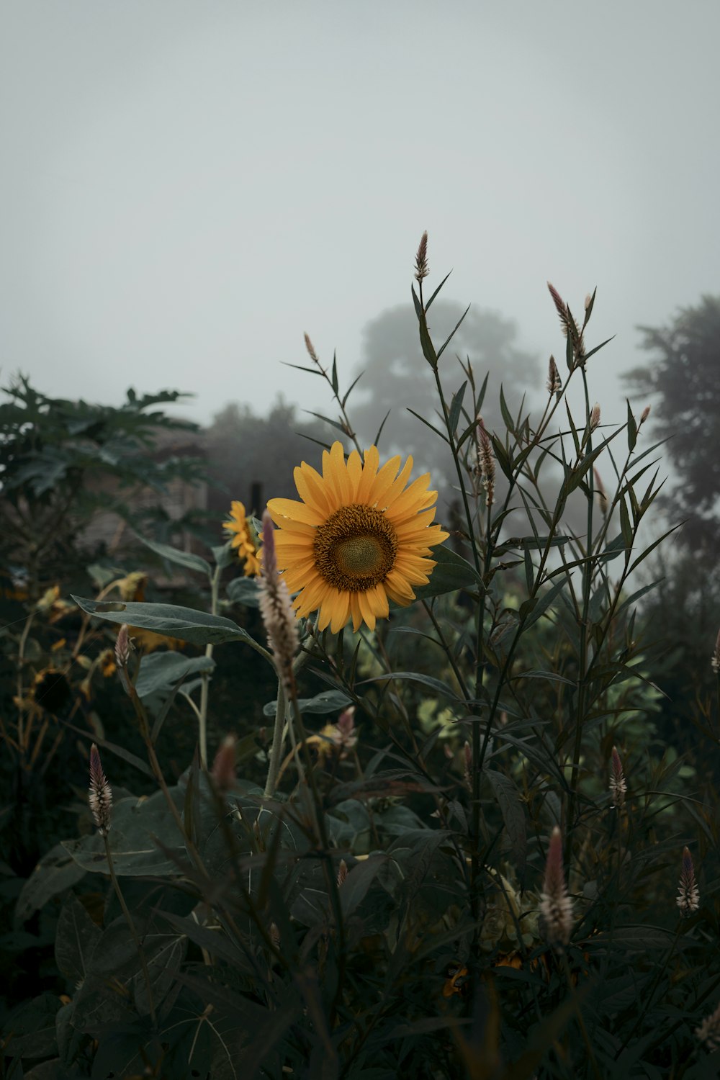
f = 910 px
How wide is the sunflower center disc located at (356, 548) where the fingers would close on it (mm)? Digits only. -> 68
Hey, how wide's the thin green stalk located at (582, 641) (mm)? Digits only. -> 5
